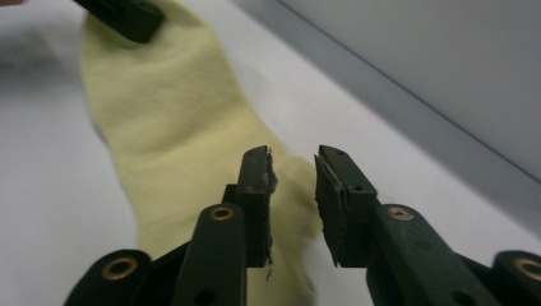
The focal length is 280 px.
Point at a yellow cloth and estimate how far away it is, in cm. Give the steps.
Location: (181, 125)
Edges: (124, 188), (271, 135)
Span in pixels = sqrt((271 - 124)^2 + (188 - 135)^2) = 156 px
Real span: about 7.9 cm
Depth = focal length * real span / span in pixels = 280 * 7.9 / 156 = 14.2 cm
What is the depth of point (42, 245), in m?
0.131
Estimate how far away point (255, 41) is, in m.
0.206
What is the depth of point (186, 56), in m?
0.150
